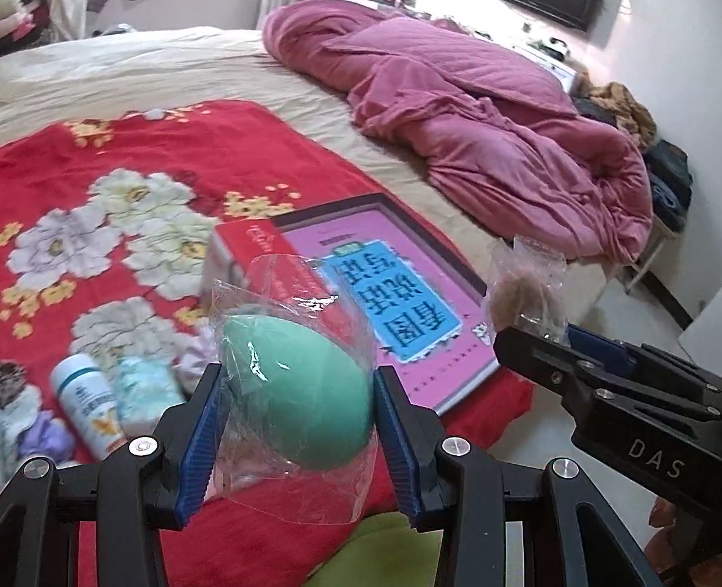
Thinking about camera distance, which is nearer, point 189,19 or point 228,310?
point 228,310

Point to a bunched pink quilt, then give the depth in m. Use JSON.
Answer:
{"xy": [482, 127], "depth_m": 0.644}

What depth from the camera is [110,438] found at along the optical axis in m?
0.22

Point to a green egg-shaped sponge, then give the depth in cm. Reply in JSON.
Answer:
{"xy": [296, 396], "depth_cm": 9.6}

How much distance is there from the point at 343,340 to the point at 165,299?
1.010ft

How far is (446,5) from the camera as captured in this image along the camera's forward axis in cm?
209.9

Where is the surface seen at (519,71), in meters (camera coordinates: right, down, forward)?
(0.447, -0.574, 0.814)

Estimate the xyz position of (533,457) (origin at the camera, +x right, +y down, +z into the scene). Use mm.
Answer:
(496, 453, 905)

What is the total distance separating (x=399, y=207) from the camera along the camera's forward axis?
21.39 inches

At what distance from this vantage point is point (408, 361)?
39.6cm

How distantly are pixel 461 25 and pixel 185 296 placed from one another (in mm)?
2687

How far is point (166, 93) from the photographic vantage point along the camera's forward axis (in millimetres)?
736

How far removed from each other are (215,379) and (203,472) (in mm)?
29

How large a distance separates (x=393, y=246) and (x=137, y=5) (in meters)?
2.79

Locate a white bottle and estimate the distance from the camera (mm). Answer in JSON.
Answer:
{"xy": [88, 404], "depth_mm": 223}

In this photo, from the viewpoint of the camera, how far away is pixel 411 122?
69.8 cm

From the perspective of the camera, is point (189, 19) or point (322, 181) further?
point (189, 19)

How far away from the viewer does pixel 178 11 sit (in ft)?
6.49

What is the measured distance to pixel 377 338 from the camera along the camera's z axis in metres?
0.41

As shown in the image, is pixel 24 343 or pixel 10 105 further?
pixel 10 105
